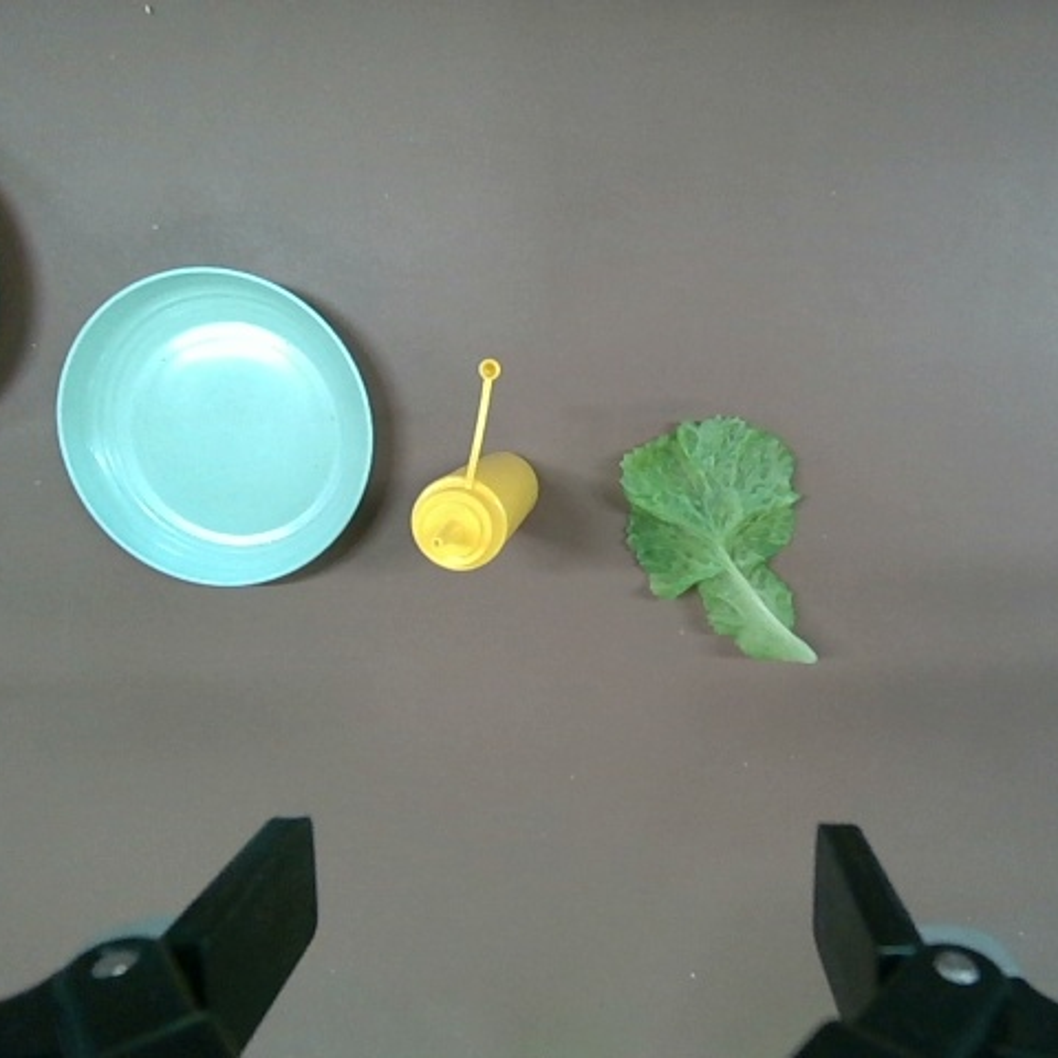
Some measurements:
<question>Set the gripper width for the mint-green plate: how wide is it?</question>
<answer>about 200 millimetres</answer>
<question>Please determine how far apart the lettuce leaf at (717, 532) and the mint-green plate at (217, 426) are.</question>
<answer>about 330 millimetres</answer>
<question>nearer the camera? the yellow mustard bottle or the mint-green plate</question>
<answer>the yellow mustard bottle</answer>
<question>From where this photo was taken, how far away is the lettuce leaf?</question>
<answer>about 541 millimetres</answer>
